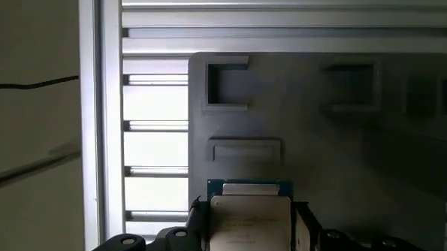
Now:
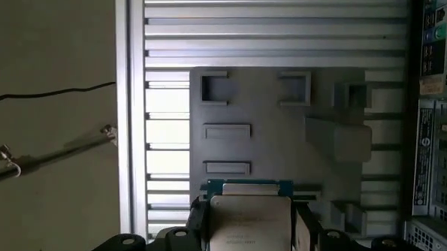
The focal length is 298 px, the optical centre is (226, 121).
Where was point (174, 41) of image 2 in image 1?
[166, 15]
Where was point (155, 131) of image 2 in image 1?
[138, 147]
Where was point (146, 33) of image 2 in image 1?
[125, 3]
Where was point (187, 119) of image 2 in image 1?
[185, 131]
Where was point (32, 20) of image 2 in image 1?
[16, 14]
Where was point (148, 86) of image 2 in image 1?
[127, 82]
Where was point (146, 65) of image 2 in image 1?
[125, 50]
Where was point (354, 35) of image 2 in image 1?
[435, 6]
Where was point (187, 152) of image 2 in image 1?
[185, 181]
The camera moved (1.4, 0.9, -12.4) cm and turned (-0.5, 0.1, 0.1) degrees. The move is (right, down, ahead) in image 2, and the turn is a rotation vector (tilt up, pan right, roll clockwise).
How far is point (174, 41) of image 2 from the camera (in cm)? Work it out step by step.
Match in image 1: (166, 15)
Lens distortion: small
Corrected for the turn = (166, 15) rotated by (0.5, -0.1, -0.1) degrees = (165, 12)
Shift in y = 12 − 41 = -29 px
Pixels from centre = 12 − 121 = -109 px
Depth = (focal length × move down − pixels from centre × move ahead) / shift = (298 × 0.9 − (-109) × (-12.4)) / (-29) = (268.2 − 1351.6) / (-29) = -1083.4 / (-29) = 37.4 cm
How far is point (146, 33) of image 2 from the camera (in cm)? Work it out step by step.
Match in image 1: (125, 3)
Lens distortion: small
Corrected for the turn = (125, 3) rotated by (0.5, -0.1, -0.1) degrees = (124, 0)
Shift in y = 0 − 33 = -33 px
Pixels from centre = 0 − 121 = -121 px
Depth = (focal length × move down − pixels from centre × move ahead) / shift = (298 × 0.9 − (-121) × (-12.4)) / (-33) = (268.2 − 1500.4) / (-33) = -1232.2 / (-33) = 37.3 cm
